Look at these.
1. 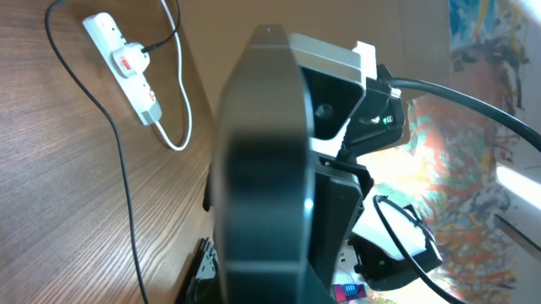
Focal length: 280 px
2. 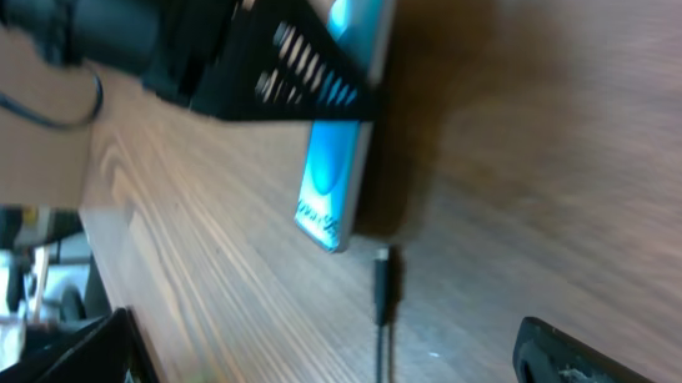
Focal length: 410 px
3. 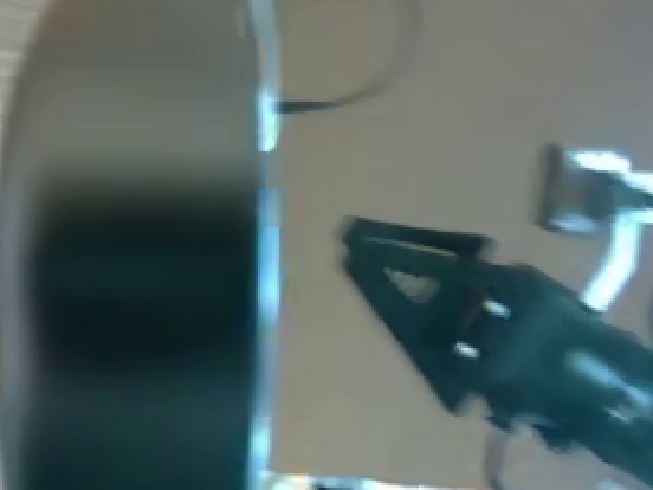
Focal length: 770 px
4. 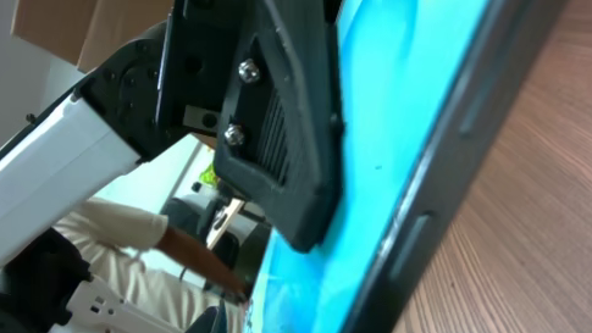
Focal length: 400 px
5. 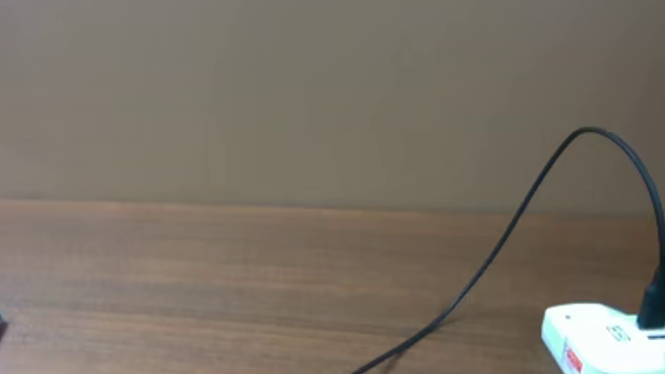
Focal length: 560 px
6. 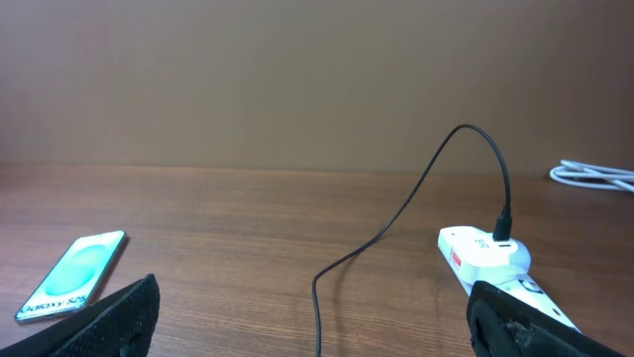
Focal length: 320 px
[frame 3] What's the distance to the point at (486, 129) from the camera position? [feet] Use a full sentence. As far as I can tell, the point at (486, 129) is 3.3ft from the camera.
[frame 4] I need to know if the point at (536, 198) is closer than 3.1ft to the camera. Yes
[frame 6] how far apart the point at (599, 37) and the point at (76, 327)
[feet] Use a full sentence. In the real scene, the point at (599, 37) and the point at (76, 327) are separated by 2.2ft, point to point.
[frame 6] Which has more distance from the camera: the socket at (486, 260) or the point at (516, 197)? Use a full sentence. Comparing the socket at (486, 260) and the point at (516, 197), the more distant object is the point at (516, 197).
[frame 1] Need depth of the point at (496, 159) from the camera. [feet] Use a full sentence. The camera sees the point at (496, 159) at a depth of 8.5ft.
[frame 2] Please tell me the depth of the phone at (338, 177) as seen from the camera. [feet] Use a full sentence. The distance between the lens and the phone at (338, 177) is 0.7ft.
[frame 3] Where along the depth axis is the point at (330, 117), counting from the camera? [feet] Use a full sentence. From where the picture was taken, the point at (330, 117) is about 3.3ft away.
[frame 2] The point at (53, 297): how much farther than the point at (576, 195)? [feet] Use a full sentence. The range offset of the point at (53, 297) beyond the point at (576, 195) is 6.4ft.
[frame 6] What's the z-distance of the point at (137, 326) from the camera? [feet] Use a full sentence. The point at (137, 326) lies at roughly 0.3ft from the camera.
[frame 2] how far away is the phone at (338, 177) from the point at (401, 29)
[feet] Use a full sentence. The point at (401, 29) and the phone at (338, 177) are 0.3ft apart.
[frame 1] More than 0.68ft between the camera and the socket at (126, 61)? Yes
